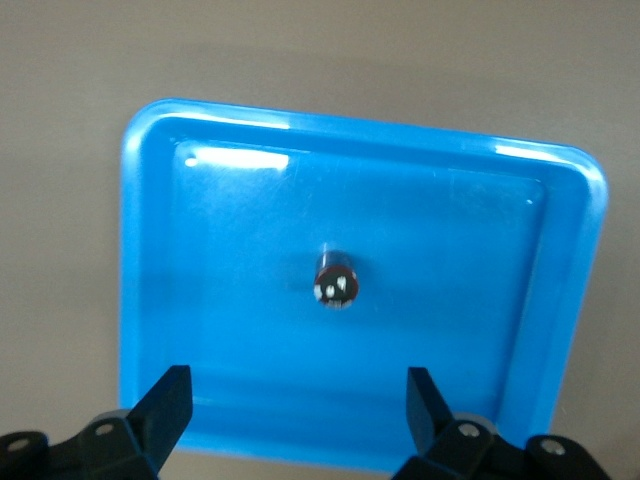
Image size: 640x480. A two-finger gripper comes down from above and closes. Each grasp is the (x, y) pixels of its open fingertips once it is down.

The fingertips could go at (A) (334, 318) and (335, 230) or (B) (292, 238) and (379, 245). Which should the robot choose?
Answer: A

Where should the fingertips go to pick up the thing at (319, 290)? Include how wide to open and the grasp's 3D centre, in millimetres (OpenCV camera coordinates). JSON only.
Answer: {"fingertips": [[301, 278], [369, 271]], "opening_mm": 51, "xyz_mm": [9, 23, 287]}

